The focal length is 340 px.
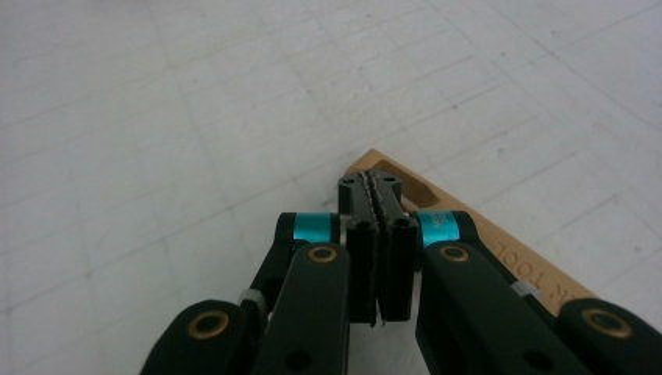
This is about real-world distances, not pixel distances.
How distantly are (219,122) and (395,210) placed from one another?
8.7 cm

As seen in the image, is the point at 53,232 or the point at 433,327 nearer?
the point at 433,327

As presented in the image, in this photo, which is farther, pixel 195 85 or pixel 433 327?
pixel 195 85

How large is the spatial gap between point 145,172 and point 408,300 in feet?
0.335

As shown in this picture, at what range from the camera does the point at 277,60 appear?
0.150 m

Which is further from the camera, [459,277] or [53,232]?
[53,232]

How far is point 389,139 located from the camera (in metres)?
0.126

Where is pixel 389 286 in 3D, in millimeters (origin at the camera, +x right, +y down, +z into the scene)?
(13, 22, 75)

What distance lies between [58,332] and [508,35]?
20.1 cm

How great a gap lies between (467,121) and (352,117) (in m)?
0.044

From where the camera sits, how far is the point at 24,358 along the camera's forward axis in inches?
3.72

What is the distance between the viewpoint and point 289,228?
8.1 cm

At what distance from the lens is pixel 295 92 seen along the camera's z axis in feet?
0.459

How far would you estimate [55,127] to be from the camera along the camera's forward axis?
0.446 ft

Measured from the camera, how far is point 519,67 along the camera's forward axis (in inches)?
5.58

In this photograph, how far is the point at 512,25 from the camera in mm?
155

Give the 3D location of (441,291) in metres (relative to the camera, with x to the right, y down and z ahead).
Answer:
(0.020, 0.019, 0.060)

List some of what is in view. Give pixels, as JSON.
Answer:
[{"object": "wooden handle", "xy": [506, 258]}]
